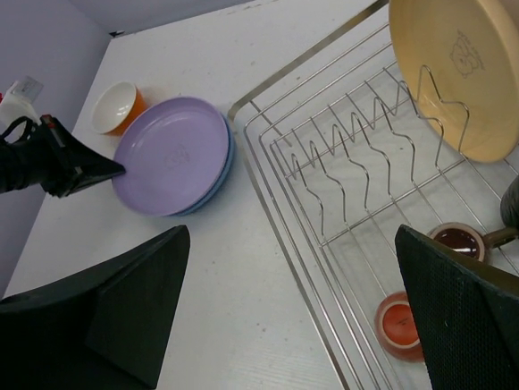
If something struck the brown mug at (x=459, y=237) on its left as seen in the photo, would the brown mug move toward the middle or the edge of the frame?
the edge
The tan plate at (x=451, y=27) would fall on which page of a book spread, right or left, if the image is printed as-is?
right
